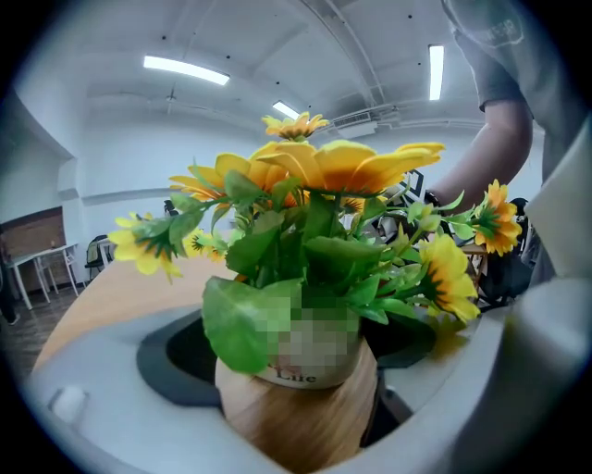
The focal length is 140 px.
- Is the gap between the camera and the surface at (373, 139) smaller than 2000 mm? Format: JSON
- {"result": false}
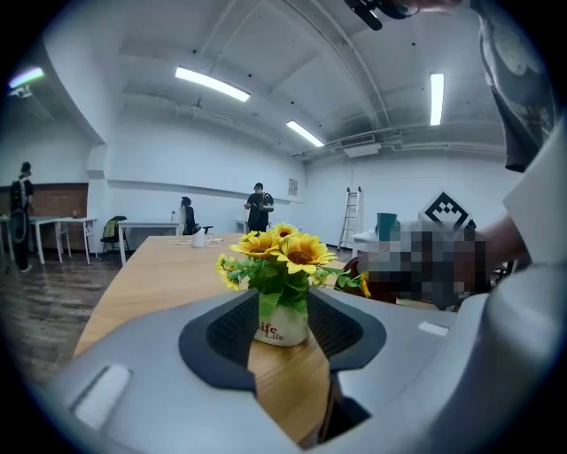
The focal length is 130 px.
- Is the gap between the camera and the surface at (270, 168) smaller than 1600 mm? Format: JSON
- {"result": false}
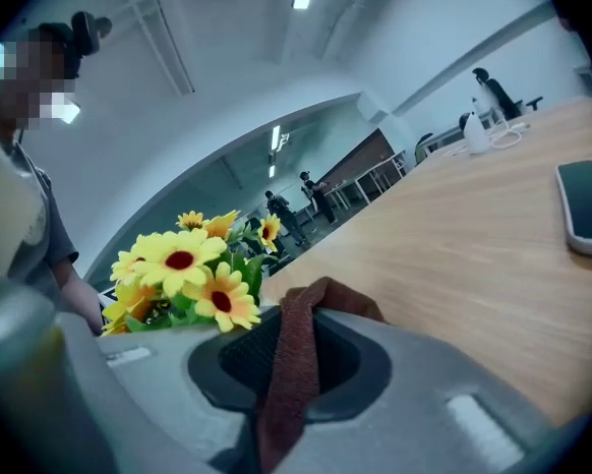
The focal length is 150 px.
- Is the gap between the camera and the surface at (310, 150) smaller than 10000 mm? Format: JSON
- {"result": true}
